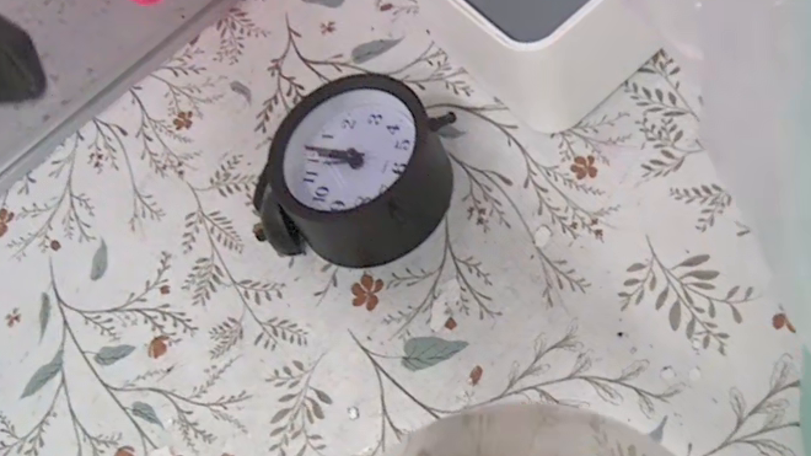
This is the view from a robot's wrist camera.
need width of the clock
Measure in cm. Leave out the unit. 9.5
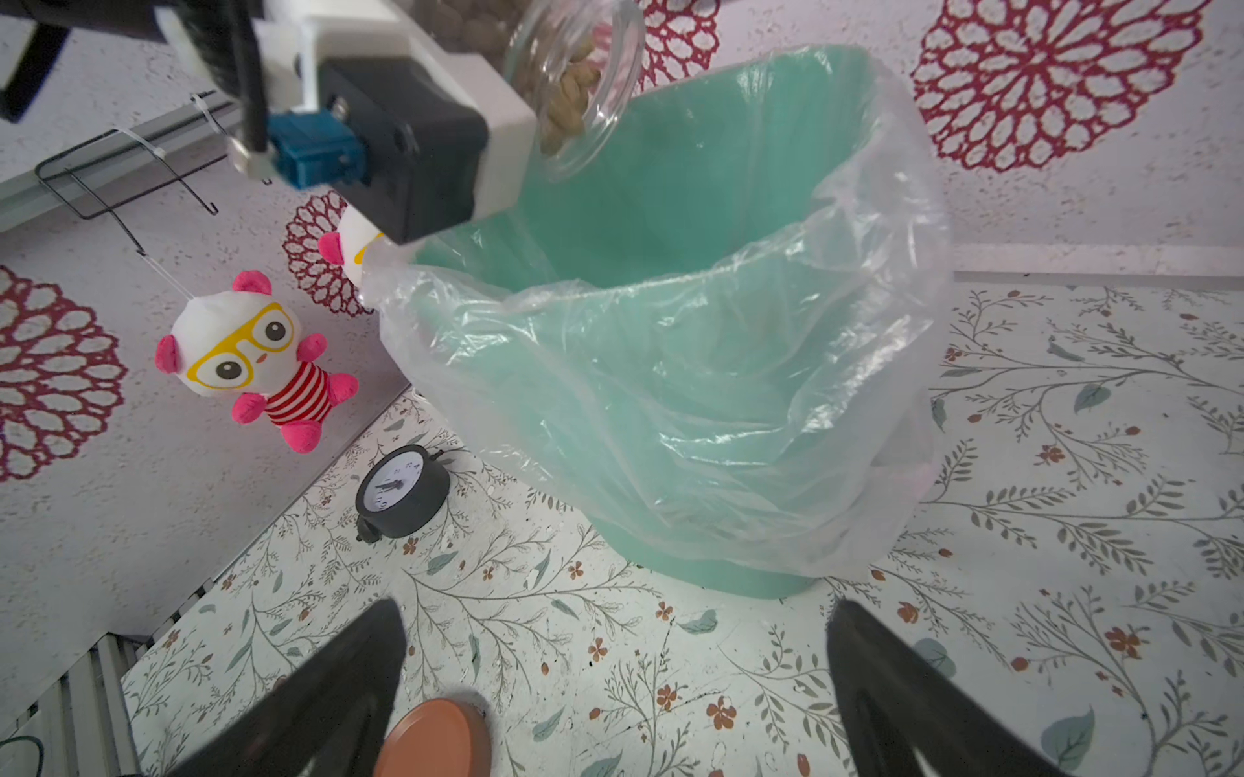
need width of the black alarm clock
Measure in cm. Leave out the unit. 11.6
